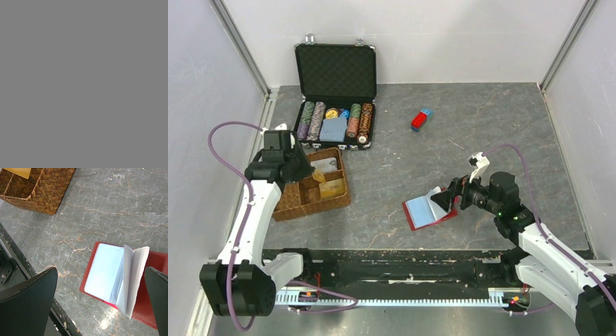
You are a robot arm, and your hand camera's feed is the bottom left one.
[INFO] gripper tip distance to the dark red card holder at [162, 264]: 108 millimeters
